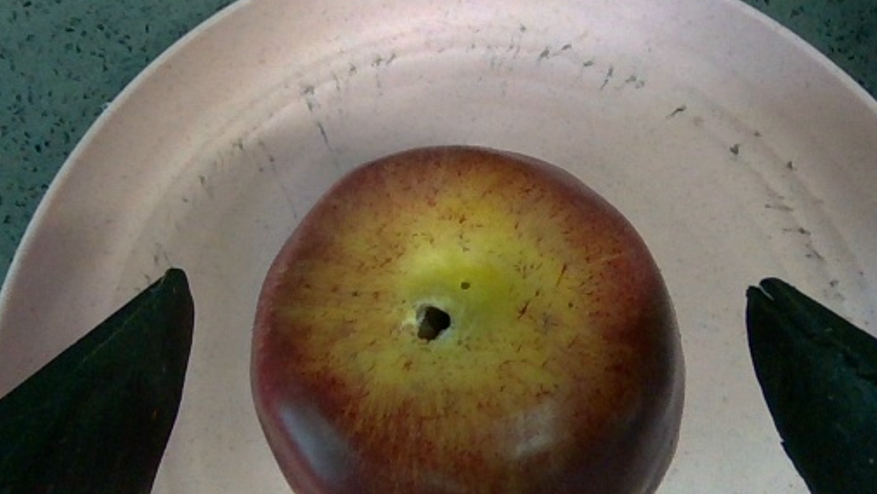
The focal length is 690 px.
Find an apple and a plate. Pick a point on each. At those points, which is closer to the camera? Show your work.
Apple: pixel (468, 359), depth ≈ 9.8 cm
Plate: pixel (754, 165), depth ≈ 18.4 cm
Comparison: 9.8 < 18.4
Closer: apple
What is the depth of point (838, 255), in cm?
17.3
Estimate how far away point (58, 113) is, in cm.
19.8
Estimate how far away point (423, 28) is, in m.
0.196
